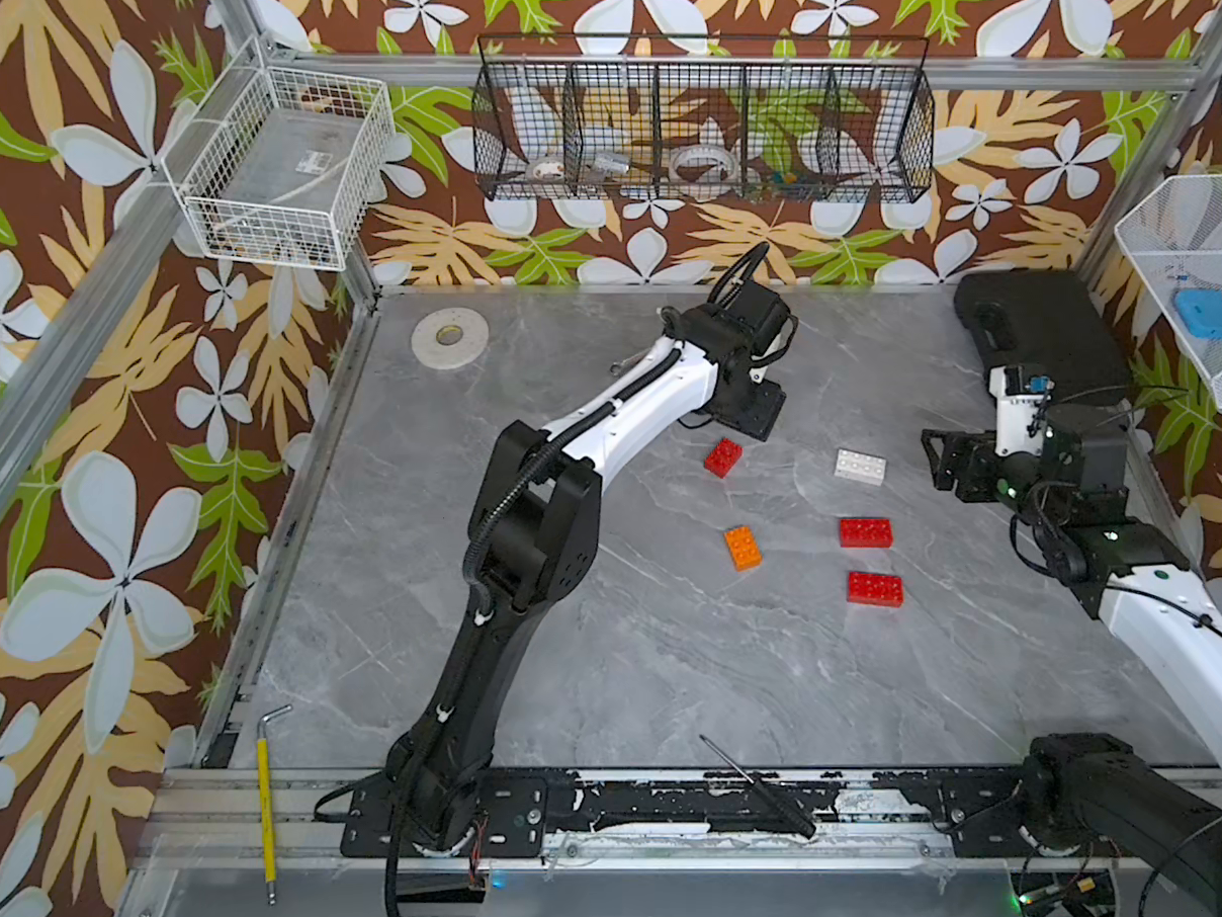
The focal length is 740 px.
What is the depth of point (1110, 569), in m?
0.572
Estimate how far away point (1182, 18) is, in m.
0.912
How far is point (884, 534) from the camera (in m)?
0.939
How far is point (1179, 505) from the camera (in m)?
1.019
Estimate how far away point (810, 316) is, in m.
1.206
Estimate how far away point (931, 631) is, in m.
0.884
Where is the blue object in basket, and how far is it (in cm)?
(1210, 313), 83.6 cm
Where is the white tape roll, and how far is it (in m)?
(446, 337), 1.157 m
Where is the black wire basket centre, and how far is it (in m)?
(660, 115), 0.983 m
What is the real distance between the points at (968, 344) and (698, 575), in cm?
56.4
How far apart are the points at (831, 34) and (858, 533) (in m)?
0.629
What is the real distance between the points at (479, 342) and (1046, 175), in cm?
89.0
